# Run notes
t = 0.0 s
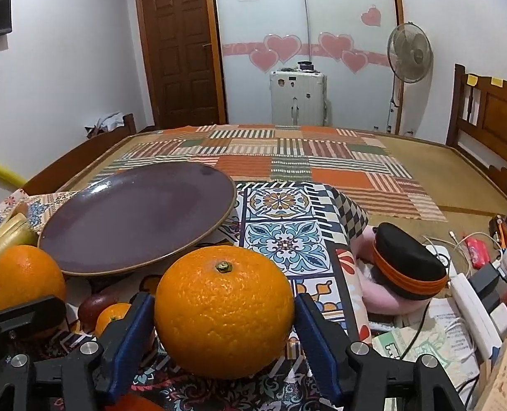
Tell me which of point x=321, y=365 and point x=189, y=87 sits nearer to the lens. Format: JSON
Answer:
{"answer": "point x=321, y=365"}
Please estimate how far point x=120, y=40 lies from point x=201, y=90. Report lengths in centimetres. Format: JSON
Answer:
{"answer_cm": 105.4}
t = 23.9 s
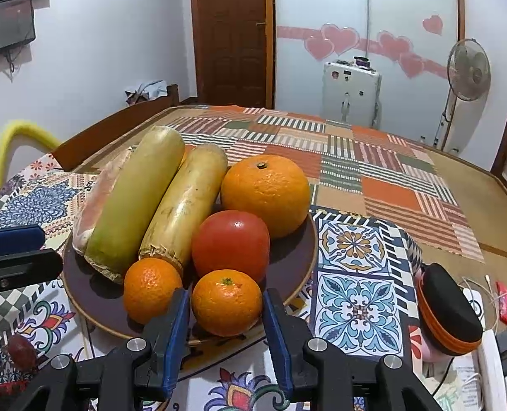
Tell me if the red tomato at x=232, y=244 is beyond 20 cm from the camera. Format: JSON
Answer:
{"answer": false}
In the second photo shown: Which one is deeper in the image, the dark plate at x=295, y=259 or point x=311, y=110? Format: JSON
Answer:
{"answer": "point x=311, y=110"}
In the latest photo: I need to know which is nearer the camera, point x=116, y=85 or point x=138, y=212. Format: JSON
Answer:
{"answer": "point x=138, y=212"}
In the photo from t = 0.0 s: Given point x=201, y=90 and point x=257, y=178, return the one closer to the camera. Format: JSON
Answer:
{"answer": "point x=257, y=178"}
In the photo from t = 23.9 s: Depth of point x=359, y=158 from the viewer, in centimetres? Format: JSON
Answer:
{"answer_cm": 81.1}
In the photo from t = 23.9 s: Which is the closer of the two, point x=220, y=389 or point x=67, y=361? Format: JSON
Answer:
{"answer": "point x=67, y=361"}
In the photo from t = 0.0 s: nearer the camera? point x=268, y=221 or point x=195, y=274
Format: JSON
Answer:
{"answer": "point x=195, y=274"}
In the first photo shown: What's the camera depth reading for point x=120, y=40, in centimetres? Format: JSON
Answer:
{"answer_cm": 195.5}
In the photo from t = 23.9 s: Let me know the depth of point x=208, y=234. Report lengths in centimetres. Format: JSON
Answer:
{"answer_cm": 13.9}
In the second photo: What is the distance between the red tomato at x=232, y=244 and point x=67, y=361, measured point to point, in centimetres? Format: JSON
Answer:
{"answer_cm": 9.6}
